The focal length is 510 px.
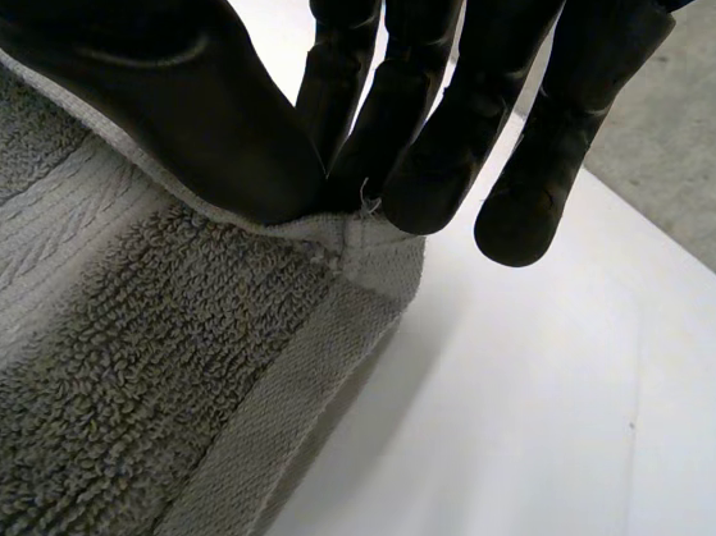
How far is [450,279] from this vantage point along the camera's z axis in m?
0.25

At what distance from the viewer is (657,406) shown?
27.7cm

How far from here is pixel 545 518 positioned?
0.611ft

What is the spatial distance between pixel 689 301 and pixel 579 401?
23.2 cm

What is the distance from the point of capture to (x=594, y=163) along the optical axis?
49.6cm

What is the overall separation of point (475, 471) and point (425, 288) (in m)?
0.09

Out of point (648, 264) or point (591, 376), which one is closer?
point (591, 376)

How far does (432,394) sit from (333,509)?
0.210 ft

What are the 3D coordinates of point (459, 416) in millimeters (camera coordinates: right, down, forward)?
(39, 58, 196)

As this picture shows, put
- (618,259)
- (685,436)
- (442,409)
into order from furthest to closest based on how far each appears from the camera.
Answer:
(618,259) → (685,436) → (442,409)

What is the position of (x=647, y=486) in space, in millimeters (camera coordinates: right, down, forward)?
(133, 100, 230)

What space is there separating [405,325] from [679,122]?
1.270ft

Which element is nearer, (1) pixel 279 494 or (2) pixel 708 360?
(1) pixel 279 494

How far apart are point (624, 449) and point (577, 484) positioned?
47 millimetres

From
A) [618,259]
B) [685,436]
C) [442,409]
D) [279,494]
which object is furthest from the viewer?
[618,259]

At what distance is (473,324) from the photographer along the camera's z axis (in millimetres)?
237

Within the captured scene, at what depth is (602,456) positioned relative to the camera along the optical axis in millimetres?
226

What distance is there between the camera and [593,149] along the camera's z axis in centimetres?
49.2

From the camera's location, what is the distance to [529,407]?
0.719ft

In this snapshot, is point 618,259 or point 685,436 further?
point 618,259

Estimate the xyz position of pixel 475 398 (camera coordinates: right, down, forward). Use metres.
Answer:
(0.048, 0.053, 0.207)

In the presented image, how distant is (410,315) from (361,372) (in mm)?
43

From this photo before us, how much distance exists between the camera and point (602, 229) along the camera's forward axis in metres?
0.41
